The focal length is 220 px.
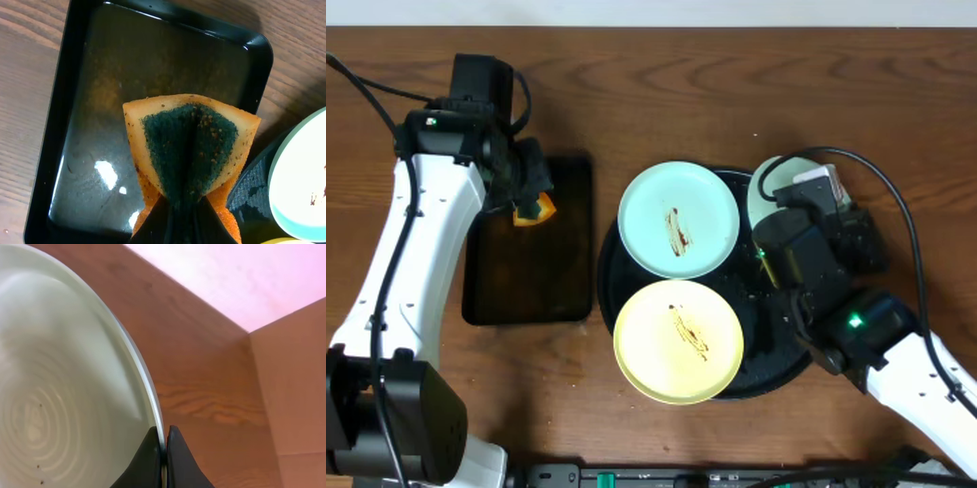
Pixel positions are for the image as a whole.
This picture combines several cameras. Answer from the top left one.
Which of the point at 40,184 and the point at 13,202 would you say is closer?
the point at 40,184

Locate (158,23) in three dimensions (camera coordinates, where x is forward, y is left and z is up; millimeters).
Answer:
(228, 4, 102)

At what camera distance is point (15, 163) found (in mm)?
253

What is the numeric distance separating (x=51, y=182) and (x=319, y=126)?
0.996 ft

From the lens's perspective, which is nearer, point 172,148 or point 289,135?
point 172,148

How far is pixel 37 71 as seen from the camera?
0.780ft

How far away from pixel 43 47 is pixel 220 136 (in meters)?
0.225

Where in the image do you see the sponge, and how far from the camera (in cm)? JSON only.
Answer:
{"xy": [191, 145], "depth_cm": 8.1}

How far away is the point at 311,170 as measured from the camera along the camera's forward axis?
255mm

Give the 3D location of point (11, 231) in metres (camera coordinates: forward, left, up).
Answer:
(0.267, 0.174, -0.127)

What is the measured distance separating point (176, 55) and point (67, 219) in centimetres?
22.4

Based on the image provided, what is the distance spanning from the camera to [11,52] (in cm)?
23.4

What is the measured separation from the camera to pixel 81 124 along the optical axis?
244 millimetres

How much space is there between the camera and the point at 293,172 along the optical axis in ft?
0.835

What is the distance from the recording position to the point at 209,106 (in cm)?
8.4

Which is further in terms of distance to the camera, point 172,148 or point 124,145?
point 124,145

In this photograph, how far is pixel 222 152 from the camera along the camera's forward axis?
0.080 metres

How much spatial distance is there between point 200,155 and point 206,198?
0.016 meters
